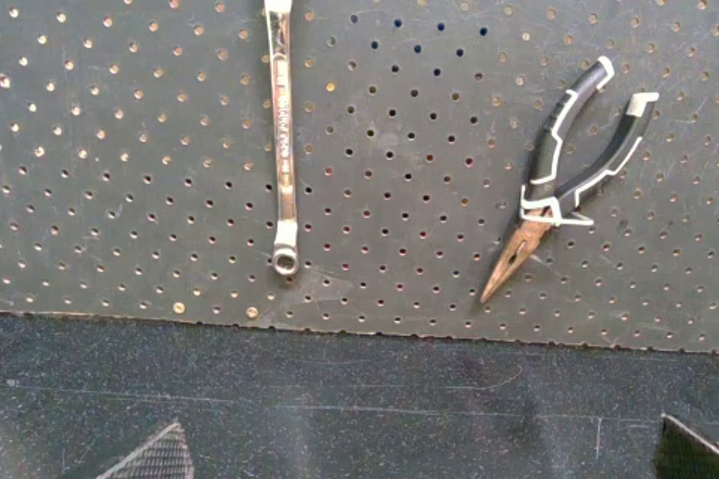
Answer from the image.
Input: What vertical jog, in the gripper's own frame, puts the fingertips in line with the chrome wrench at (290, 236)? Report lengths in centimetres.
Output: Move the gripper 4.9cm down.
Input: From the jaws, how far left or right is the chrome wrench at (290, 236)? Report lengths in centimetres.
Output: Approximately 9.4cm to the left.
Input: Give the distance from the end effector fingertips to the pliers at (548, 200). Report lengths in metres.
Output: Estimated at 0.246m.
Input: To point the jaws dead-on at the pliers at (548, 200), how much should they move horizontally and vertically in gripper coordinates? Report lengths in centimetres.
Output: Move the gripper 7.4cm to the right and 2.5cm down.
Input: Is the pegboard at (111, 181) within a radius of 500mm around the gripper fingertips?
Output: yes
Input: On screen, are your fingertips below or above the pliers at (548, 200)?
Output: The fingertips appear below the pliers at (548, 200) in the shot.
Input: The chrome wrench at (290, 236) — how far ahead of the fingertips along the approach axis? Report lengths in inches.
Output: Close to 8.7in.
